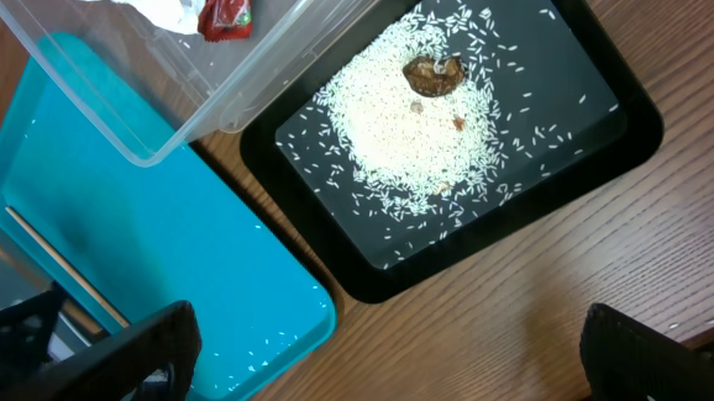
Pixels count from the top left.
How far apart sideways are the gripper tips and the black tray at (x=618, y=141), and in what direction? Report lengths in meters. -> Right by 0.165m
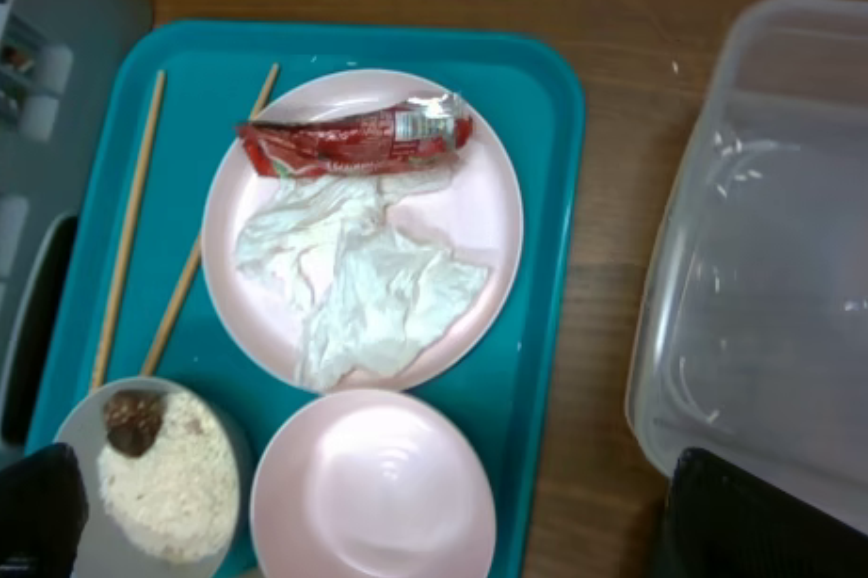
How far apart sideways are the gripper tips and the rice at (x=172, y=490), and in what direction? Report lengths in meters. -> Left by 0.117m
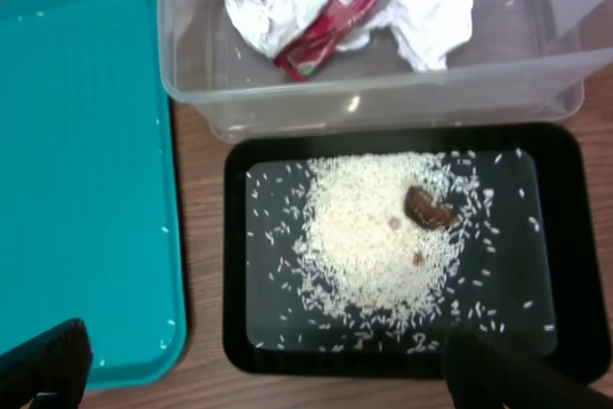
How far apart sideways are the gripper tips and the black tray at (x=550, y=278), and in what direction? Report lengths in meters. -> Right by 0.227m
